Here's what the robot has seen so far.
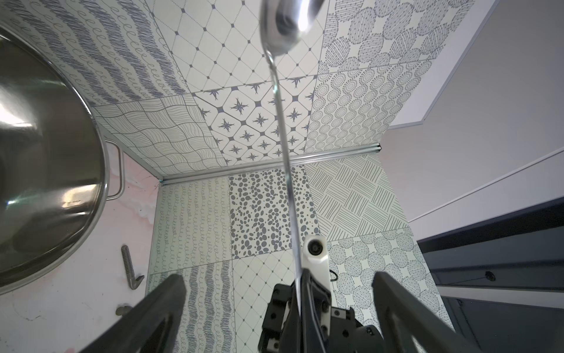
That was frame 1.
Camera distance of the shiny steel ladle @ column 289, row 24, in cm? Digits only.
14.4
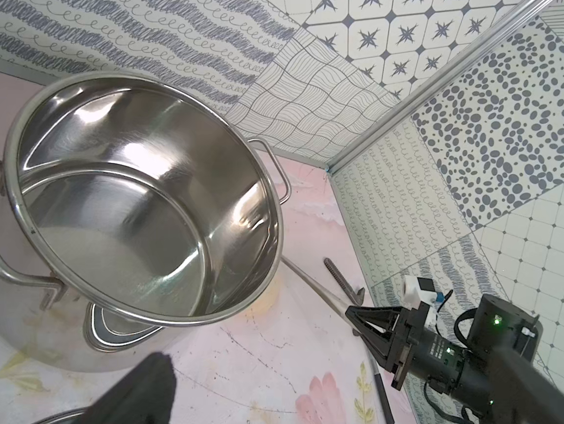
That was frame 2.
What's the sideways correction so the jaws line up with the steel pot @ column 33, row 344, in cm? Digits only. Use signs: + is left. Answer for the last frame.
27.3
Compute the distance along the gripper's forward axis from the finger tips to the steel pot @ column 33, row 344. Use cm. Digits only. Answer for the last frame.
14.6
